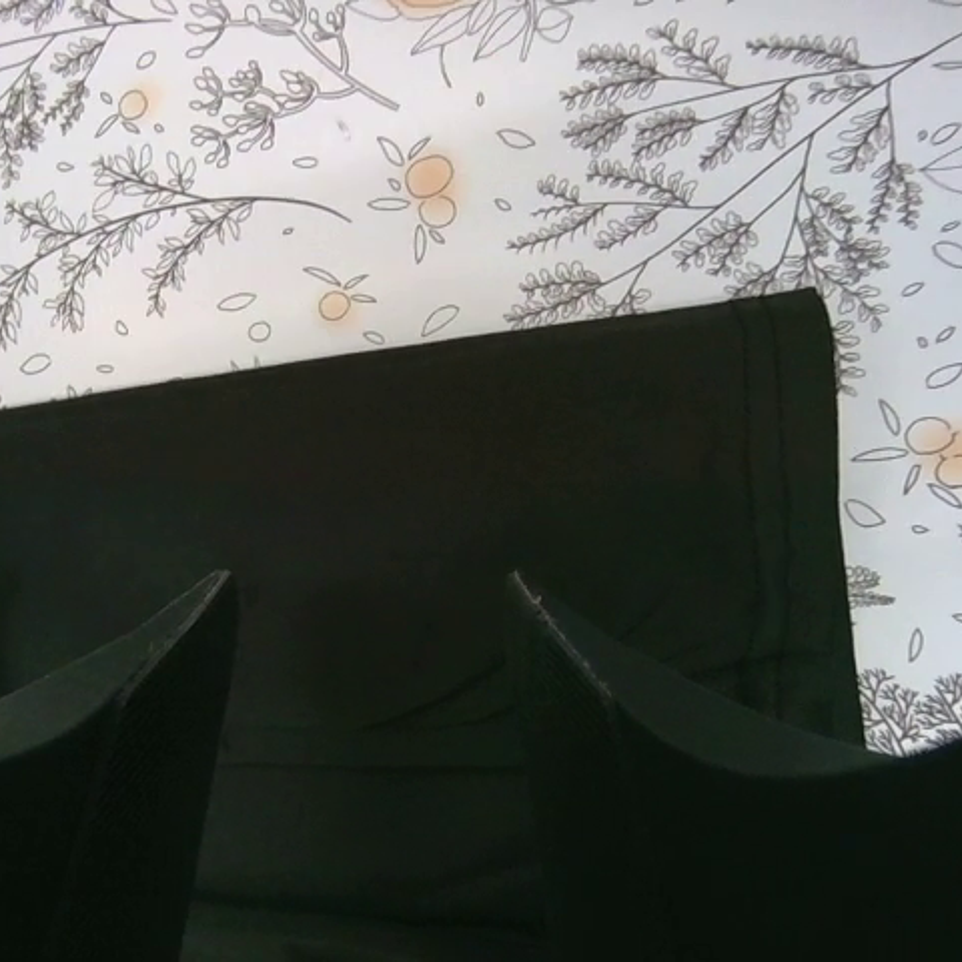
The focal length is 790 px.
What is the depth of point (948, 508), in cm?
17.7
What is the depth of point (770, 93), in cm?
18.9
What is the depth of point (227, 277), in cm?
22.2
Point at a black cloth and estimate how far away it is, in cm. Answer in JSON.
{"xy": [644, 461], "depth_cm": 18.5}
